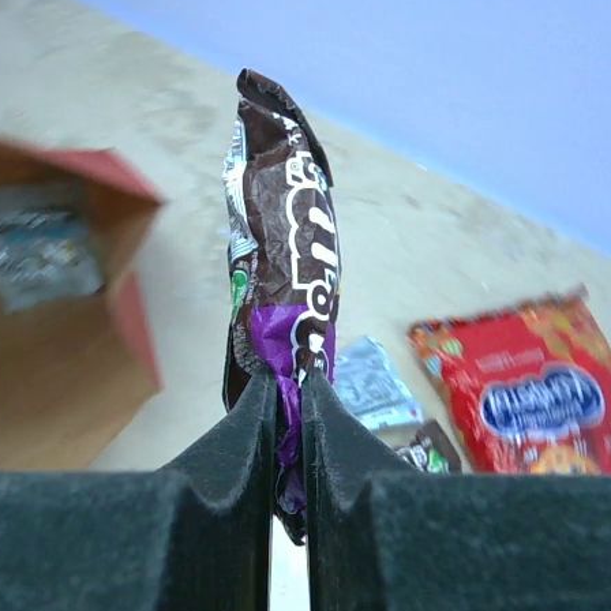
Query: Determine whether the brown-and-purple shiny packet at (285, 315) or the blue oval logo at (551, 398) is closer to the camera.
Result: The brown-and-purple shiny packet
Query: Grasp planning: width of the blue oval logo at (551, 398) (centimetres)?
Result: 6.1 centimetres
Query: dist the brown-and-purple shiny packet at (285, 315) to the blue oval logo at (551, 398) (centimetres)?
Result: 42.5 centimetres
